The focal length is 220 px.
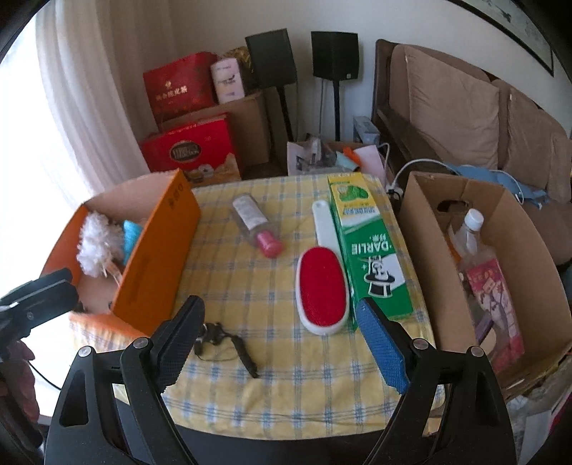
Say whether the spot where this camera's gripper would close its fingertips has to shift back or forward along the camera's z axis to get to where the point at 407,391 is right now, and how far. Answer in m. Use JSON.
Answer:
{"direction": "back", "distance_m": 0.085}

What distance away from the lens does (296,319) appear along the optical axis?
23.3cm

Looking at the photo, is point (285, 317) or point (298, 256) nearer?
point (285, 317)

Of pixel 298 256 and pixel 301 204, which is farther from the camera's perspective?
pixel 301 204

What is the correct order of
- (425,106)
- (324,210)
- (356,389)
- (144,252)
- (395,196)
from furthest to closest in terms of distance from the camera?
1. (425,106)
2. (395,196)
3. (324,210)
4. (144,252)
5. (356,389)

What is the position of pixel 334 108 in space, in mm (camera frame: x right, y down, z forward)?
(245, -584, 859)

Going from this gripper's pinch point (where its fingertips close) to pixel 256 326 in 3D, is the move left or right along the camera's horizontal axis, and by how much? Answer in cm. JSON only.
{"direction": "left", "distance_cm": 2.8}

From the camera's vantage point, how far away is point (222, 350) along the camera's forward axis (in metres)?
0.215

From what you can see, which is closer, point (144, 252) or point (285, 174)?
point (144, 252)

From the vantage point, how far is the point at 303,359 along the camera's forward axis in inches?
7.90

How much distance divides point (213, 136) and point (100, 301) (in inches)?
21.82

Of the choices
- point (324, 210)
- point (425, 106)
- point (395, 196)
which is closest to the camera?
point (324, 210)

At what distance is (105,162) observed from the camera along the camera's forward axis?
0.430 meters

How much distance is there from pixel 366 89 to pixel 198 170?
0.874m

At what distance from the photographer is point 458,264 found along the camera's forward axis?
250 millimetres

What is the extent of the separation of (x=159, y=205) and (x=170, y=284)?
104mm

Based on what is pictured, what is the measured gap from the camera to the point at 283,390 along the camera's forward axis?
17.9 cm

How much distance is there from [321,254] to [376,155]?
0.642 m

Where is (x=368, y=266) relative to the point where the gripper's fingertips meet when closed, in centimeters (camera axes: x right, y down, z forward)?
(9.2, -0.6, 8.8)

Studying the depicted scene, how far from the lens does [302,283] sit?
23.5 centimetres

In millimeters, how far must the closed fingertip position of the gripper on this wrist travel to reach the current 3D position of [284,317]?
119

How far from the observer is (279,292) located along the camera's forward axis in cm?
25.9

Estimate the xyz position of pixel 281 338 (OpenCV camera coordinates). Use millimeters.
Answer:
(1, 109, 219)

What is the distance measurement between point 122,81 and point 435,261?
2.999 ft

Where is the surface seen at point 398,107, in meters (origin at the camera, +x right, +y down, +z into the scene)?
(0.511, -0.565, 0.732)

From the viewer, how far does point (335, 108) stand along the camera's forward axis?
0.854 meters

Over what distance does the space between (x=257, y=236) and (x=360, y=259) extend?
13.6 centimetres
